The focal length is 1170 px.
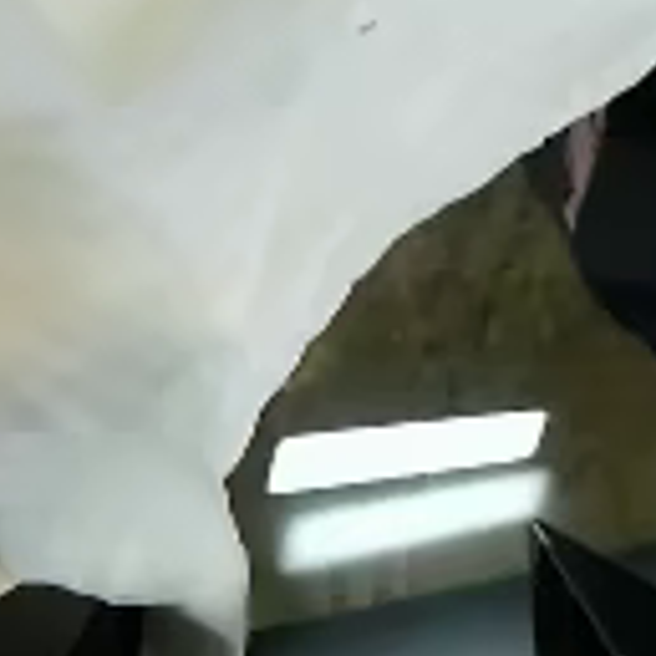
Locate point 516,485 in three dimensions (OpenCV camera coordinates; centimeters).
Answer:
(5.5, 4.6, 34.0)

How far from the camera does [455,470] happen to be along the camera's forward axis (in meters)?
0.318

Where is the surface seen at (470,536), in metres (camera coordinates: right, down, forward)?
(0.041, 0.061, 0.336)

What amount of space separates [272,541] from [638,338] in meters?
0.131

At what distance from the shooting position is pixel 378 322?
0.275m

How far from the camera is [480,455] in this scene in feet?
1.057

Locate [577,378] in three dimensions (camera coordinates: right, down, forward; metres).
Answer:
(0.072, 0.015, 0.335)

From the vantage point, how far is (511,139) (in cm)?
27.4

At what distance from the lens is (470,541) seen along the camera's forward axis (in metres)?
0.337

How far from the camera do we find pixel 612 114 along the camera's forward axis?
293 millimetres

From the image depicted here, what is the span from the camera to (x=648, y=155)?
30.9 cm

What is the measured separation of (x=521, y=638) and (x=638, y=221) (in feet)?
0.480

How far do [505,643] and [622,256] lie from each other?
136mm

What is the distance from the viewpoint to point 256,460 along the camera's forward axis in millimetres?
270

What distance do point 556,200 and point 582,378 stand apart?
0.211 feet

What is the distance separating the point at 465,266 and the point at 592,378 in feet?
0.251

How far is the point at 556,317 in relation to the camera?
12.43 inches

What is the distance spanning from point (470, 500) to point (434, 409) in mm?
41
